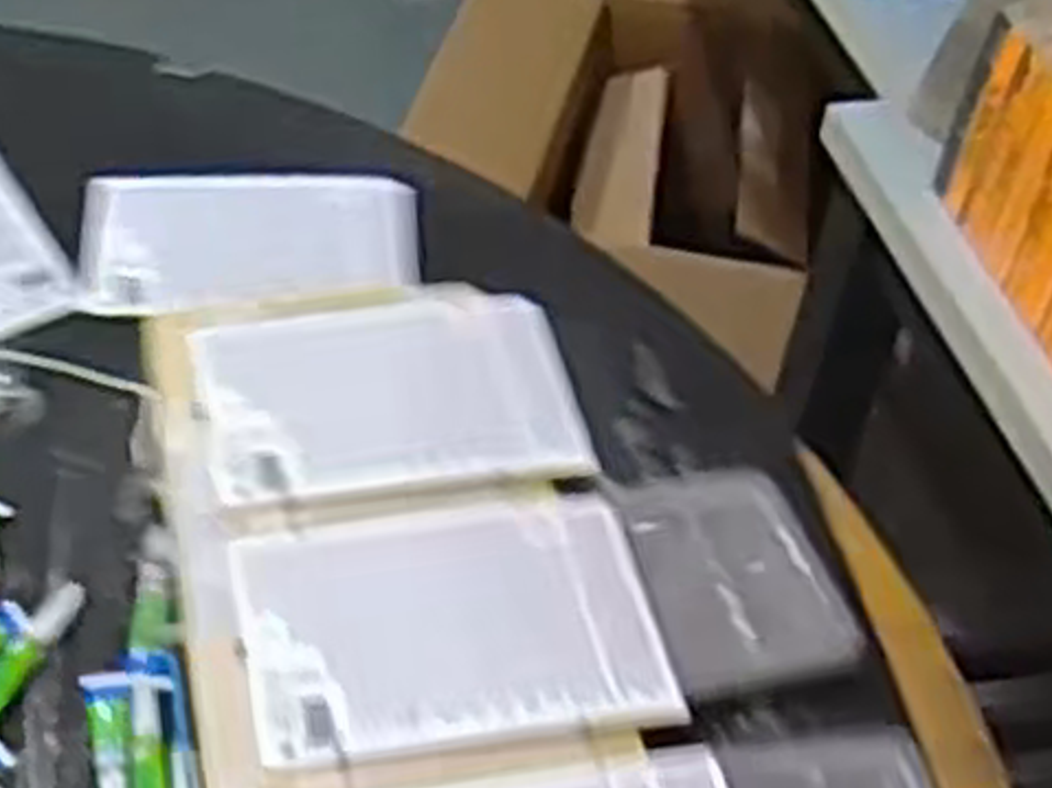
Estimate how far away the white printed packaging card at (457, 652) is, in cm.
68.2
